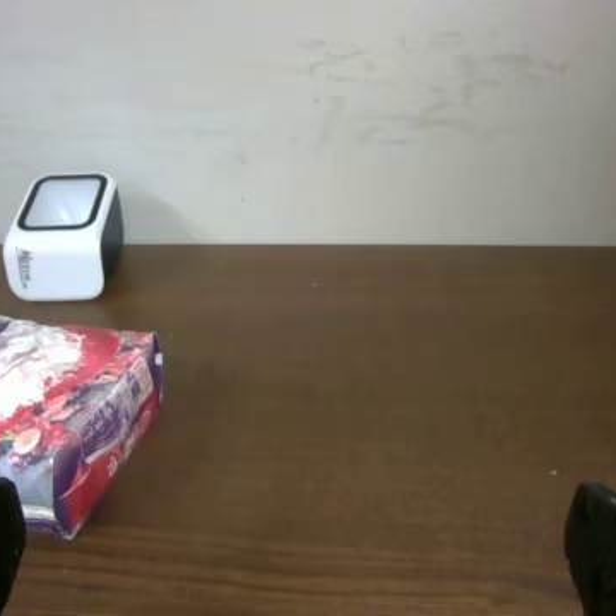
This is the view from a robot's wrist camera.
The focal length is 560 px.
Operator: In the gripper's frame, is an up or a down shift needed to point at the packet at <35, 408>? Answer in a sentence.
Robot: To aim directly at the packet at <35, 408>, the end effector must shift, in its own frame, down.
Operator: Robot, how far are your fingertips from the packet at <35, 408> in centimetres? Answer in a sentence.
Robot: Measured at the fingertips, my distance to the packet at <35, 408> is 24.5cm.
